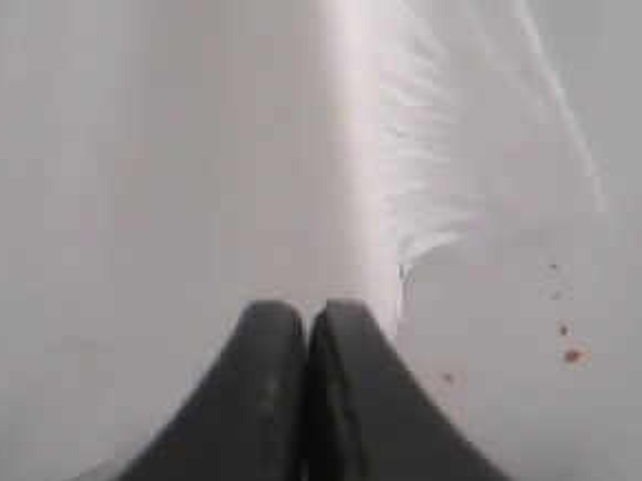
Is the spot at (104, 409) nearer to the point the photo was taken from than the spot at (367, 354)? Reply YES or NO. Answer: NO
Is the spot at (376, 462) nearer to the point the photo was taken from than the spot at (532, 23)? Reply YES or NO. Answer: YES
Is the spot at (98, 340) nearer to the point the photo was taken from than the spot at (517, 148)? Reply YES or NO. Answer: NO
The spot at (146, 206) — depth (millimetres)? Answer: 718
